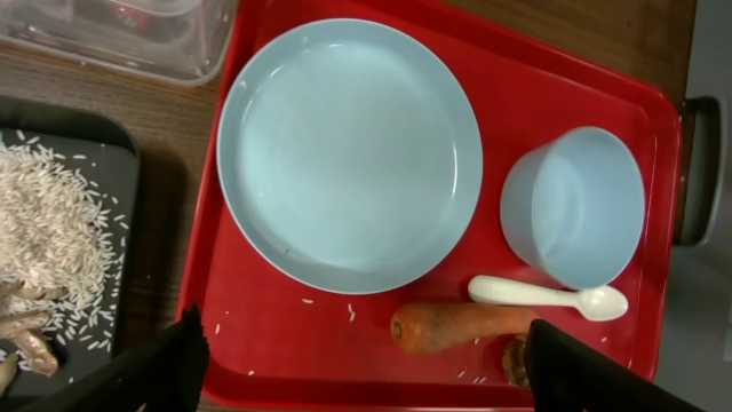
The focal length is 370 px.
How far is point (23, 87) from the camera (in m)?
0.214
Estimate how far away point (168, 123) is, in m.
0.236
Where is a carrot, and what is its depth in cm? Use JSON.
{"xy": [459, 324], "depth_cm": 25.8}
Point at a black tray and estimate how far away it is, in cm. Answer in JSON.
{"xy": [114, 160], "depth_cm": 22.4}
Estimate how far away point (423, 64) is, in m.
0.273
